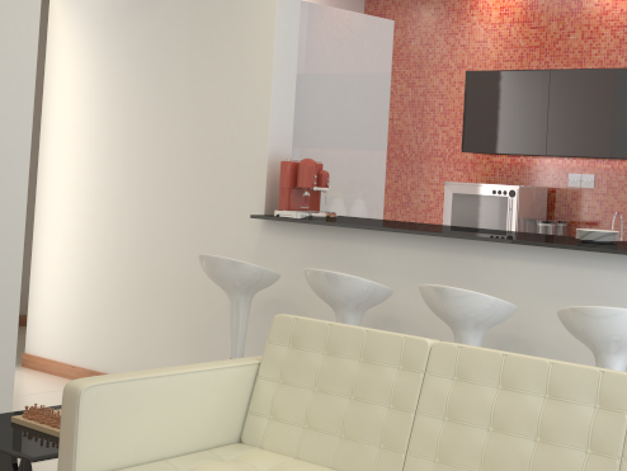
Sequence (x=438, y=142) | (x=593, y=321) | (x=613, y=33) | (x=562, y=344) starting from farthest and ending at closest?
(x=438, y=142) > (x=613, y=33) > (x=562, y=344) > (x=593, y=321)

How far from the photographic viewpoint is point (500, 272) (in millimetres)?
5379

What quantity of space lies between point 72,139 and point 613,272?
167 inches

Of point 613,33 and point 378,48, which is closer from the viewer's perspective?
point 378,48

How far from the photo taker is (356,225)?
232 inches

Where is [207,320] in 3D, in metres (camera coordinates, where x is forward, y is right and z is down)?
(6.87, -0.62, 0.50)

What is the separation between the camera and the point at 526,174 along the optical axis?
8934 millimetres

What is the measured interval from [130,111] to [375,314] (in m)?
2.44

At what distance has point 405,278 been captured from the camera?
5.80 m

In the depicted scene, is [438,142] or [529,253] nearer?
[529,253]

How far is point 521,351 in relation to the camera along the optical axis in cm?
530

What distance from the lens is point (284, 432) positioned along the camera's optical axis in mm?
4224

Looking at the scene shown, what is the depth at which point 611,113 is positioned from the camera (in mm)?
7993

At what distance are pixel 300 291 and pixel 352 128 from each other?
139cm

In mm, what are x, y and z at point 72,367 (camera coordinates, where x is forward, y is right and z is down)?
(7795, -1582, 862)

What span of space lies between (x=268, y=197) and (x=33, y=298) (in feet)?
7.93

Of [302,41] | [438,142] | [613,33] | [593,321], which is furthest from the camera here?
[438,142]

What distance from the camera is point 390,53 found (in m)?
7.46

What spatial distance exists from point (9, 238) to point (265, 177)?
4.66 ft

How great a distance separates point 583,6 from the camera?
8.54m

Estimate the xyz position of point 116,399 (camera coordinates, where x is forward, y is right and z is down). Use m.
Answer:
(3.95, -0.66, 0.54)

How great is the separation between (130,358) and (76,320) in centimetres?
62

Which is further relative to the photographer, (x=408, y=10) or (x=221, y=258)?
(x=408, y=10)
